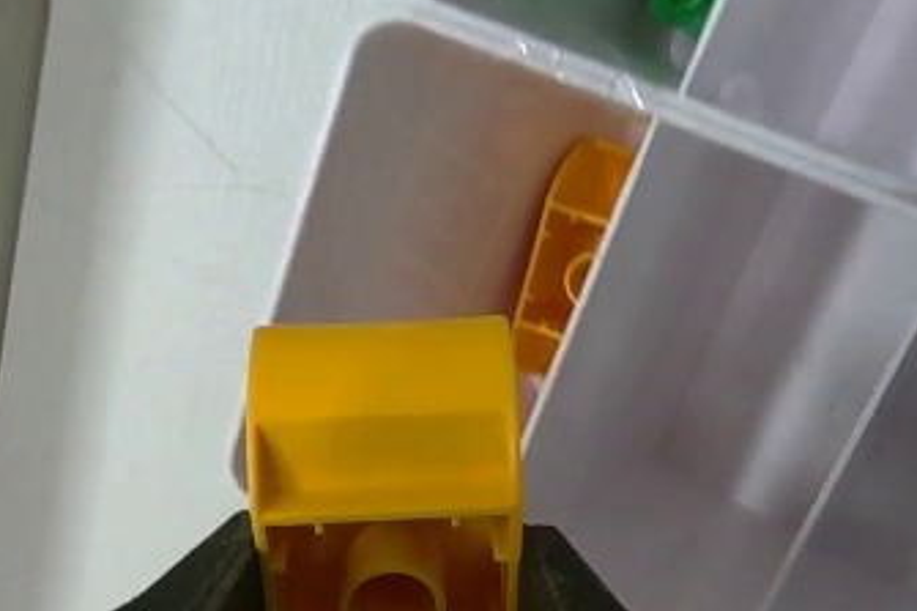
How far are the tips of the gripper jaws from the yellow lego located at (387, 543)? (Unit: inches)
0.7 in.

